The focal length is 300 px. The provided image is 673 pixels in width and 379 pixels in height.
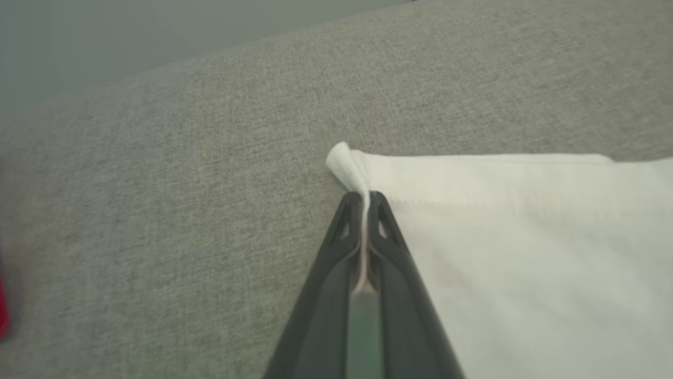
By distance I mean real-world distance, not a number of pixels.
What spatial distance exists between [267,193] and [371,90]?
53 millimetres

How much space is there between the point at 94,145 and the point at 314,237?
0.302 ft

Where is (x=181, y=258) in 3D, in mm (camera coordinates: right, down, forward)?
(-45, 20, 90)

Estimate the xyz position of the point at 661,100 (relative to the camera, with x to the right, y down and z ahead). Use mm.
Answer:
(117, -32, 95)

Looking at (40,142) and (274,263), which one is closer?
(274,263)

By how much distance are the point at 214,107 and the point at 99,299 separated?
72mm

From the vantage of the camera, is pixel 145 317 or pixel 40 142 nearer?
pixel 145 317

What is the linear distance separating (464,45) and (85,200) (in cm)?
15.0

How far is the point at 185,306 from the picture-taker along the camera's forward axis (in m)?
0.084

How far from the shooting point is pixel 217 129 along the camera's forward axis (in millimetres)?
109

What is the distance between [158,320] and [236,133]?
6.2 centimetres

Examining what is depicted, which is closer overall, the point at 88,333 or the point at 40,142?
the point at 88,333

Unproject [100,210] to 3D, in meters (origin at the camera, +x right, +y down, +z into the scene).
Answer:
(-0.077, 0.007, 0.100)

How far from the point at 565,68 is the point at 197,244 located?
0.472 feet

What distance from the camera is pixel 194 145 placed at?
0.107m

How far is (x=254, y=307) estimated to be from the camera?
81 mm

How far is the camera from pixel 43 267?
0.094 m

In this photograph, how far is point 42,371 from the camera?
8.1cm

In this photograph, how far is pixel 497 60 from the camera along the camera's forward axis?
0.363 ft

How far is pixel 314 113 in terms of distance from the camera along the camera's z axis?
107 millimetres

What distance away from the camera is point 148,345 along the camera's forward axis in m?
0.081
